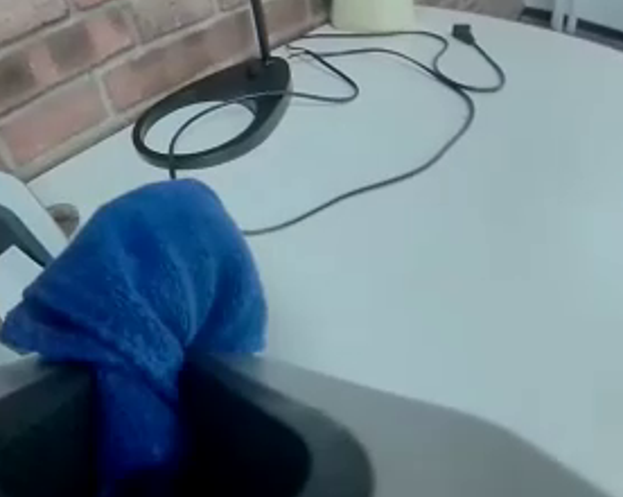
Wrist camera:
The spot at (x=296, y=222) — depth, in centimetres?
24cm.
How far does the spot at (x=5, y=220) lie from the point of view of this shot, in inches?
5in.
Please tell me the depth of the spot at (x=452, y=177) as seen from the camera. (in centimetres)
27cm.
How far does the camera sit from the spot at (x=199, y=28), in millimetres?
336mm.
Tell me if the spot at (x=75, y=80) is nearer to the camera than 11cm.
No.
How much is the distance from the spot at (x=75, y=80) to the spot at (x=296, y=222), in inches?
10in.
